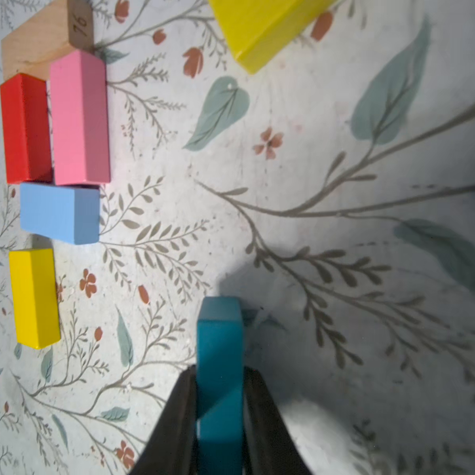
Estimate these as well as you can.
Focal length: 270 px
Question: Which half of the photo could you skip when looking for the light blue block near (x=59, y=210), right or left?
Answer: right

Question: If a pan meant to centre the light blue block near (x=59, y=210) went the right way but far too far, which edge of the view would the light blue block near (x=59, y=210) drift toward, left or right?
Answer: right

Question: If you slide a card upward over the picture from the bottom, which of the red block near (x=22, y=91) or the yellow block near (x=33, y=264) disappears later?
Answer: the red block

